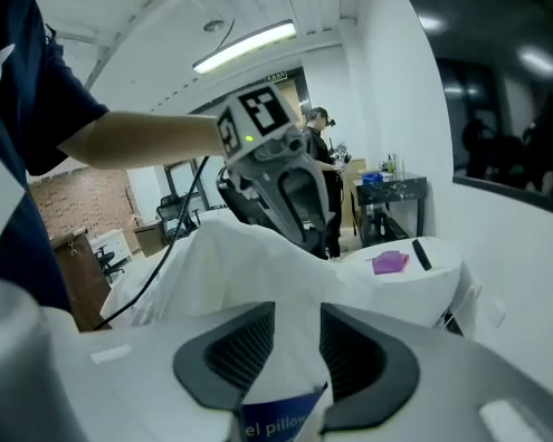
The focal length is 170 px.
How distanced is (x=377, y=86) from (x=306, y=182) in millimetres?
2066

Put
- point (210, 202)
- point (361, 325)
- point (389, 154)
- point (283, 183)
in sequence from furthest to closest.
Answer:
point (210, 202) → point (389, 154) → point (283, 183) → point (361, 325)

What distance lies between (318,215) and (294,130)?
11.9 cm

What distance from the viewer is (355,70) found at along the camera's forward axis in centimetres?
149.4

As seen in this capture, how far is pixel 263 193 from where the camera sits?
20.3 cm

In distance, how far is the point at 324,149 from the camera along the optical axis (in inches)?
55.27

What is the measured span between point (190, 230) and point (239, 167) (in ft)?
8.796

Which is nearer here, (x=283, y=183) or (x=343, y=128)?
(x=283, y=183)

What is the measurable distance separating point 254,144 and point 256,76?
305.8 cm

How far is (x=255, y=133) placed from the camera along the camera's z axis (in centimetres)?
16.7

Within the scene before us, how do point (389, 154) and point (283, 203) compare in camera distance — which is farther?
point (389, 154)

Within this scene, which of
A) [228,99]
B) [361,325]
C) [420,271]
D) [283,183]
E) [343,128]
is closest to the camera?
[361,325]

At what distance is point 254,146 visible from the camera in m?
0.170

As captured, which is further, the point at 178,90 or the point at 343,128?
the point at 178,90

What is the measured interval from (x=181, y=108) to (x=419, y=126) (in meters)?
3.757

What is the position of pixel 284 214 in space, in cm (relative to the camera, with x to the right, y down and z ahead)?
(0.9, -0.7, 20.3)

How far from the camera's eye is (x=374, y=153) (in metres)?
1.780

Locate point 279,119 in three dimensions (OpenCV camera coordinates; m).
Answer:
(0.002, -0.116, 0.178)

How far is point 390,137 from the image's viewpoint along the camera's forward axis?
54.83 inches

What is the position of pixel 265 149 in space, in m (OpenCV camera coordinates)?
(-0.014, -0.083, 0.186)

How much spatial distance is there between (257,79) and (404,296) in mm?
3296

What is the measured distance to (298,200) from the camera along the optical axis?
0.816 feet

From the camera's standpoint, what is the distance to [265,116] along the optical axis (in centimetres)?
17.0
